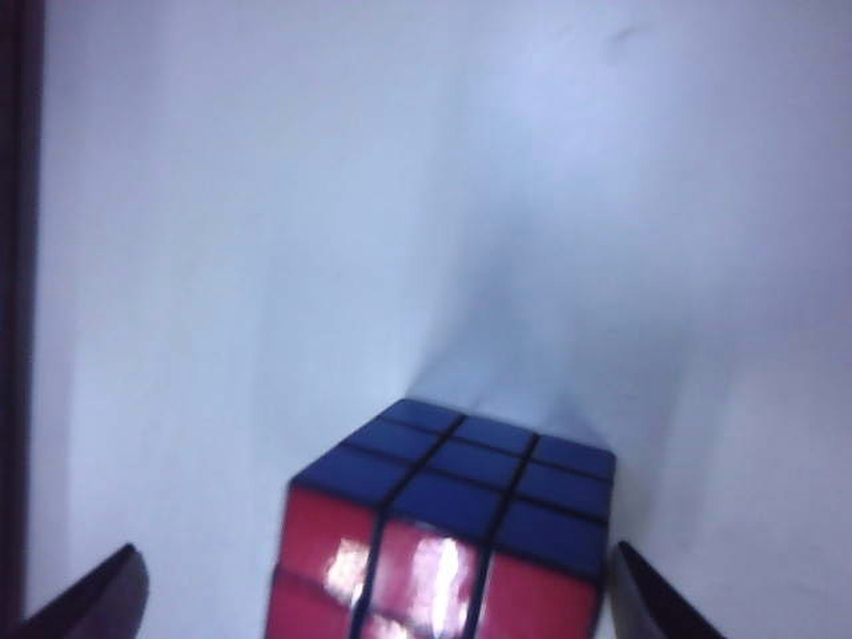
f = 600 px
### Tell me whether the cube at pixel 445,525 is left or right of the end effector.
Right

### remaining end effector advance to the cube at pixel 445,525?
0.3 in

